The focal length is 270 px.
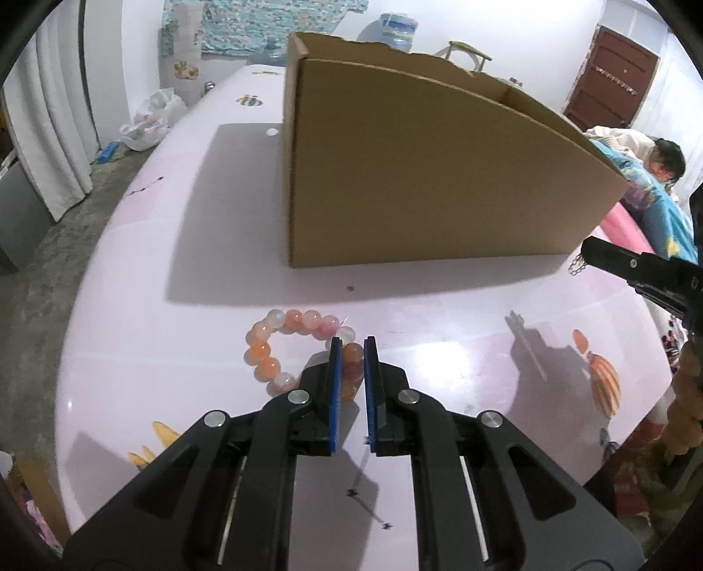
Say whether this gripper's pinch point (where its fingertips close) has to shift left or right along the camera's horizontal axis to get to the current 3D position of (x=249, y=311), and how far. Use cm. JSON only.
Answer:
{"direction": "left", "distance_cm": 5.5}

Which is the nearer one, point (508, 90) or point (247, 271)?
point (247, 271)

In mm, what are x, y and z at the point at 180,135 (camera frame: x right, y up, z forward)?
(-197, 163, 228)

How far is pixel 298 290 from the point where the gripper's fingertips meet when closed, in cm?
4.6

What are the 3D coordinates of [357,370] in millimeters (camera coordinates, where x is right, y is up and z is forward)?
(2, -43, 123)

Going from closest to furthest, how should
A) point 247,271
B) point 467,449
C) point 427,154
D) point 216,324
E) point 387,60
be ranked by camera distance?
point 467,449
point 427,154
point 216,324
point 247,271
point 387,60

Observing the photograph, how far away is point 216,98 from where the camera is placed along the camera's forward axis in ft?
0.996

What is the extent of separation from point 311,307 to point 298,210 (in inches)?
2.09

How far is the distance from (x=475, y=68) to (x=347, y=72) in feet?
8.158

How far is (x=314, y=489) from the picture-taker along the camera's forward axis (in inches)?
3.58

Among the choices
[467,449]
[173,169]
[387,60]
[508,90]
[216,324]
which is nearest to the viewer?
[467,449]

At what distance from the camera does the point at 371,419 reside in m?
0.074

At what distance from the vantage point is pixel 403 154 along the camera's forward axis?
103 millimetres

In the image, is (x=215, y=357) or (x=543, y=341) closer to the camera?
(x=215, y=357)

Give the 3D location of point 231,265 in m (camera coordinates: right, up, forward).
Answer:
(-0.072, 0.009, 0.149)

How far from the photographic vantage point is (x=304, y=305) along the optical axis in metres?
0.144

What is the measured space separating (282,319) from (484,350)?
0.120m

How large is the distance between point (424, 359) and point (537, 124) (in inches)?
5.34

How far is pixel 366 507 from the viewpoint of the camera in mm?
89

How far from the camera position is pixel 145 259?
13.7 cm

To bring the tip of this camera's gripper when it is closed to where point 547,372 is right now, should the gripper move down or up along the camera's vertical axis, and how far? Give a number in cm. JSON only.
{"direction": "down", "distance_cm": 3.0}

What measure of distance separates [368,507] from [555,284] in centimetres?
23.1

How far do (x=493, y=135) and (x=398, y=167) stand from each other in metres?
0.048

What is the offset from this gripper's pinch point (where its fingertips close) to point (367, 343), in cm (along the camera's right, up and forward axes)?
(0.6, 0.8, -1.8)

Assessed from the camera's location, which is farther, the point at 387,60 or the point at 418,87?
the point at 387,60

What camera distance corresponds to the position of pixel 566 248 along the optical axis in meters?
0.217

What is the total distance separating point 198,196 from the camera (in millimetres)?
176
